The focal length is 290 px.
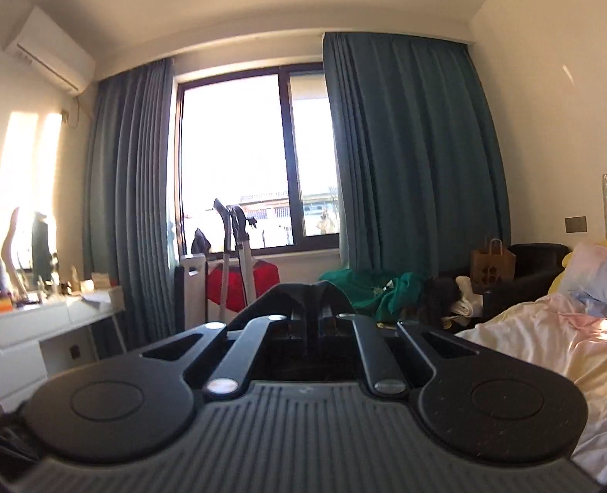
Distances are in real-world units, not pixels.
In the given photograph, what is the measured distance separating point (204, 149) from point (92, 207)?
0.976 m

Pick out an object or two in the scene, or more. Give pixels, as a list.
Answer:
- white desk (52,317)

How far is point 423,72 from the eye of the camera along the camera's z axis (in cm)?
164.3

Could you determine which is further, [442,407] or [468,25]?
[468,25]

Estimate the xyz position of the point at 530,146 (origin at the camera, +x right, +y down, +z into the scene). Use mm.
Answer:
(1428, -616, 1313)

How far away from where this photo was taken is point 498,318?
703mm

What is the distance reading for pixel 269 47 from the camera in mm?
1746

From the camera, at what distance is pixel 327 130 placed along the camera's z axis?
189.1 centimetres

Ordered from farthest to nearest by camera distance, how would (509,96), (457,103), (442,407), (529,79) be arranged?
(457,103)
(509,96)
(529,79)
(442,407)

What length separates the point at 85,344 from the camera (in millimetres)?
1545

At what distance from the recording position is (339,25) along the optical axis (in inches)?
61.25

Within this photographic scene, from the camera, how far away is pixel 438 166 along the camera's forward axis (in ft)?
5.482

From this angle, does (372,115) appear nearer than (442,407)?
No

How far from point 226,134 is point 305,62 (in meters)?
0.821

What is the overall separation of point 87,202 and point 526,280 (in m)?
2.747

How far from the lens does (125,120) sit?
1703 mm

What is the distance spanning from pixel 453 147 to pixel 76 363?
2.979m

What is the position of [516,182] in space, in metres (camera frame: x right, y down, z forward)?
(1.448, -0.427, 1.537)
